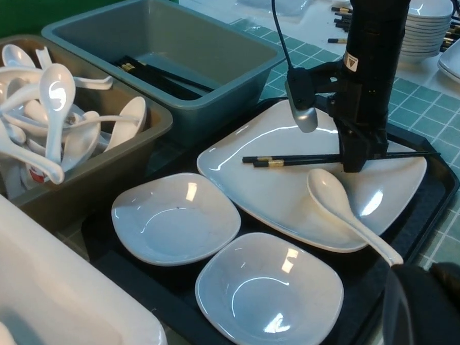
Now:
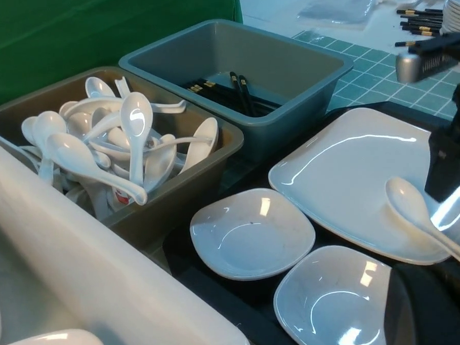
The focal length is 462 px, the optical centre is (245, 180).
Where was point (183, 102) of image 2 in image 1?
[109, 79]
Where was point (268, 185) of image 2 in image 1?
[196, 170]
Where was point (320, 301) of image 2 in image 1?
[242, 287]
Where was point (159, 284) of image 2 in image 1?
[71, 267]
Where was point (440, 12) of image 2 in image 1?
hidden
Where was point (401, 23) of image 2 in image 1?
[335, 20]
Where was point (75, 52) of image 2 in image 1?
out of view
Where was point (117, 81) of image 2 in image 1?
[38, 51]
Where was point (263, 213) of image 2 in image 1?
[189, 198]
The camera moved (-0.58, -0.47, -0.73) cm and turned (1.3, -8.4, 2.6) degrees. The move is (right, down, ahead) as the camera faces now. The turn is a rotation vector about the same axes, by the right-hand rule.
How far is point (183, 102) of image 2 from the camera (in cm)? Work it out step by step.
Same point in image 1: (109, 79)
Lens distortion: small
Without the rotation = (109, 79) rotated by (-1.3, 8.4, -2.6) degrees = (176, 98)
Disparity in x = 176 - 183 = -7 px, too small to triangulate
Depth by eye: about 59.5 cm
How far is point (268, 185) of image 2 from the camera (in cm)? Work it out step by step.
Same point in image 1: (196, 170)
Lens distortion: small
Without the rotation = (196, 170) rotated by (-1.3, 8.4, -2.6) degrees = (264, 181)
Disparity in x = 264 - 268 = -4 px, too small to triangulate
Depth by eye: about 59.3 cm
